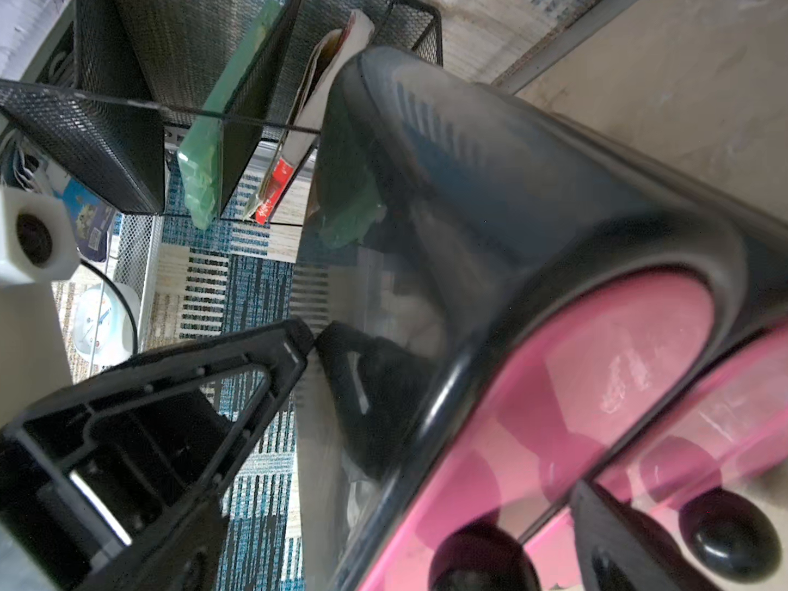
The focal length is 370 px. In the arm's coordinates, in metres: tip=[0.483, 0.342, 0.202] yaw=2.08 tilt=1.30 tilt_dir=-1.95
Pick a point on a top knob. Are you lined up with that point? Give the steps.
Top knob: pixel (485, 585)
Where the gripper would land if lowered vertically: (457, 504)
Gap right in the image ≈ 0.003 m
Gap up in the image ≈ -0.018 m
Image right, in the arm's axes = (cos(yaw), sin(yaw)) = (cos(2.08), sin(2.08)) = (-0.487, 0.873)
Image up, in the arm's axes = (-sin(yaw), cos(yaw)) = (-0.873, -0.487)
Move = gap right · image right + gap up · image up = 0.003 · (-0.487, 0.873) + (-0.018) · (-0.873, -0.487) = (0.014, 0.011) m
Goal = tip + move = (0.483, 0.342) + (0.014, 0.011) = (0.497, 0.353) m
Length of the move = √(0.014² + 0.011²) = 0.018 m
Lined up (within 0.02 m)? 0.018 < 0.02, so yes
